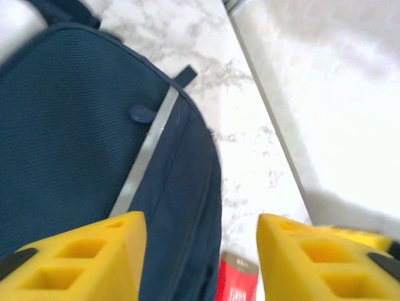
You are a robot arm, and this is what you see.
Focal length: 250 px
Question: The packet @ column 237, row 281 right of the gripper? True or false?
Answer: True

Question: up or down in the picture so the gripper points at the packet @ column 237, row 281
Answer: Down

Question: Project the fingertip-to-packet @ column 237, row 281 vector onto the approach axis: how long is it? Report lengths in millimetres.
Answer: 145 millimetres

